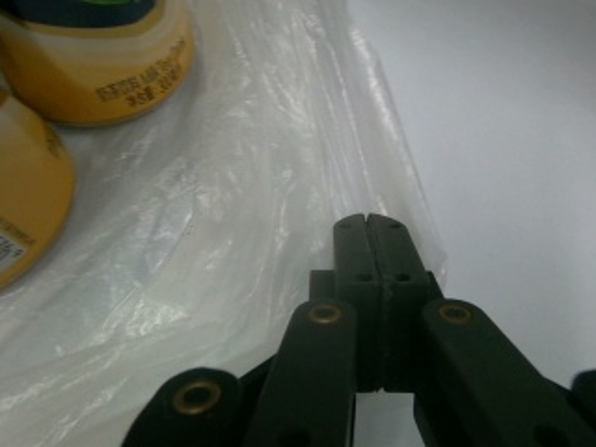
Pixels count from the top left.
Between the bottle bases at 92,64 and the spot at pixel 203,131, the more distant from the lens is the spot at pixel 203,131.
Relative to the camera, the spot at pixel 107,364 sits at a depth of 0.103 m.
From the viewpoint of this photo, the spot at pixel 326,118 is 0.124 m away.
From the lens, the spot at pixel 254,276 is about 0.095 m away.
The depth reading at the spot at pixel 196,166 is 0.127 m.
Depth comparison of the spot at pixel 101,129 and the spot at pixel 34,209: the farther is the spot at pixel 101,129.
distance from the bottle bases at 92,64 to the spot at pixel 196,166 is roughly 0.038 m
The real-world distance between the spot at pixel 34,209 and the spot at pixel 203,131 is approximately 0.052 m.
